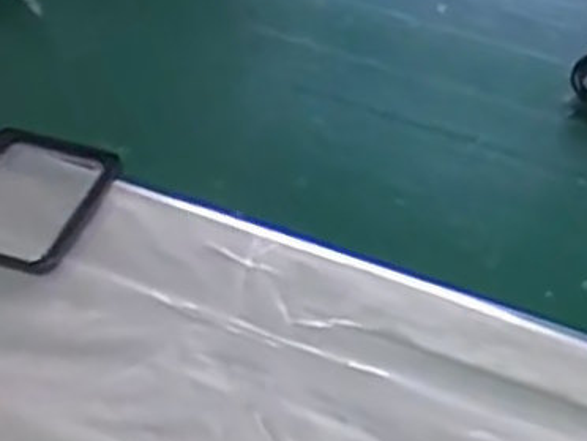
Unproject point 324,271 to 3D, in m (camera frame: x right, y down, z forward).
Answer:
(0.014, 0.023, 0.506)

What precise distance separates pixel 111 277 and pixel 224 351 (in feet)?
0.221

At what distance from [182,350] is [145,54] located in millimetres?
386

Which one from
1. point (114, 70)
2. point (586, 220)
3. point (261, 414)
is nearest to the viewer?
point (261, 414)

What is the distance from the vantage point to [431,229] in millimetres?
548

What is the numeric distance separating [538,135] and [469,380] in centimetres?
20.5

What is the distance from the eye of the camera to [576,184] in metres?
0.584

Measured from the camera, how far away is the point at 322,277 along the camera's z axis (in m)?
0.503

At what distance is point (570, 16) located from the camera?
724mm

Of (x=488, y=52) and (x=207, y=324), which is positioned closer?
(x=207, y=324)

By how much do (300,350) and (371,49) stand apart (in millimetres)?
251

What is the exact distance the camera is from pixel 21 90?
0.775 m

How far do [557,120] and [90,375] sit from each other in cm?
32.5

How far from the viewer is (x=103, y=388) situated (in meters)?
0.452

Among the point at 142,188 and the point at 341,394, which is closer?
the point at 341,394

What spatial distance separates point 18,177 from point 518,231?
24.7 centimetres

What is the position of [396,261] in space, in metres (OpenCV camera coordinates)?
(0.050, 0.020, 0.530)

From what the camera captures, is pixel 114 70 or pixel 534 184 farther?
pixel 114 70

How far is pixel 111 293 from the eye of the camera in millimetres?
493

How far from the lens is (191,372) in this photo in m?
0.461

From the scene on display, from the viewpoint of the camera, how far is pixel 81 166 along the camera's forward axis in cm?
54.9

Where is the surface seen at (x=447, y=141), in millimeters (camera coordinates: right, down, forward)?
(84, -43, 602)

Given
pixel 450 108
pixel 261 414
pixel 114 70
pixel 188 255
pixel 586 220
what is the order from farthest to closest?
pixel 114 70 → pixel 450 108 → pixel 586 220 → pixel 188 255 → pixel 261 414
